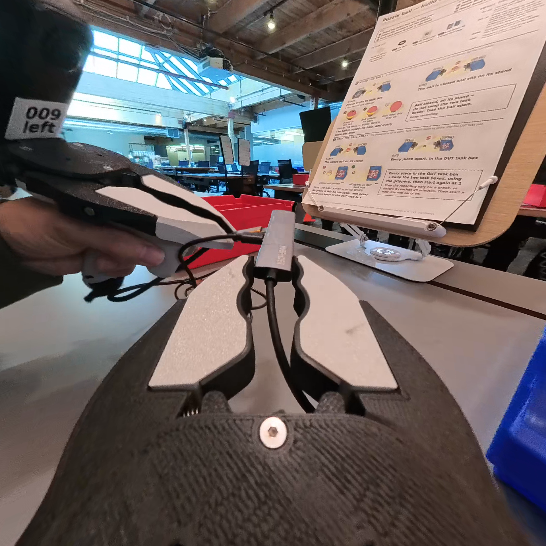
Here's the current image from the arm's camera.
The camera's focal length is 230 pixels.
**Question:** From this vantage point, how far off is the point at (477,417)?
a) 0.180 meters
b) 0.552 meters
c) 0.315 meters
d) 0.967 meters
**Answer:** a

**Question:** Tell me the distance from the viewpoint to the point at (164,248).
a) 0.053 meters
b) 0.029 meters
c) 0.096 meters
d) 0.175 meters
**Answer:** d

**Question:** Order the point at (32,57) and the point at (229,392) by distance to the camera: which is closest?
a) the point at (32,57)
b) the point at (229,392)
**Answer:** b

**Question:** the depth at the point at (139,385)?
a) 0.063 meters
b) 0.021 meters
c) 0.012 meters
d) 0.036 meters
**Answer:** a

